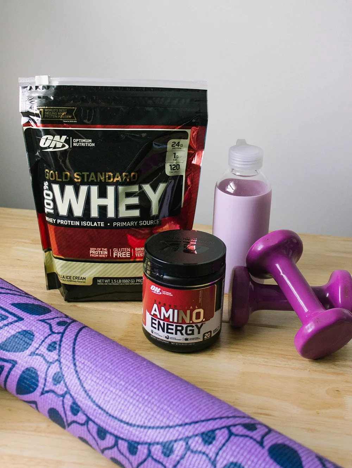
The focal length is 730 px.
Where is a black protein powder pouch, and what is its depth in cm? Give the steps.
Location: (109, 174)
Edges: (85, 300), (128, 83)
Size in the image = √((128 - 85)² + (300 - 83)²) = 221 px
True size ≈ 27.2 cm
Distance from the camera = focal length · true size / size in the image = 730 · 27.2 / 221 = 89.8 cm
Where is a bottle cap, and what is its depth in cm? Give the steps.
Location: (245, 156)
Edges: (228, 152), (262, 160)
Size in the image = √((262 - 228)² + (160 - 152)²) = 35 px
True size ≈ 4.3 cm
Distance from the camera = focal length · true size / size in the image = 730 · 4.3 / 35 = 89.7 cm
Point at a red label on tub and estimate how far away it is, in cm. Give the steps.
Location: (180, 312)
Edges: (142, 306), (221, 319)
Size in the image = √((221 - 142)² + (319 - 306)²) = 80 px
True size ≈ 8.8 cm
Distance from the camera = focal length · true size / size in the image = 730 · 8.8 / 80 = 80.3 cm
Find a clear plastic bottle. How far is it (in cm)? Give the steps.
Location: (241, 204)
Edges: (227, 291), (245, 141)
Size in the image = √((245 - 227)² + (291 - 141)²) = 151 px
True size ≈ 19.3 cm
Distance from the camera = focal length · true size / size in the image = 730 · 19.3 / 151 = 93.3 cm
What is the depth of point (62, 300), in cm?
93.1
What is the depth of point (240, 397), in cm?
76.0
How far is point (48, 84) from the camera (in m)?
0.86
